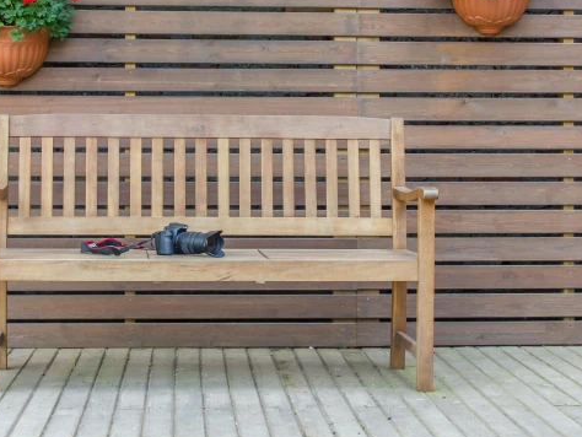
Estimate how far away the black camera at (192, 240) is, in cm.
355.5
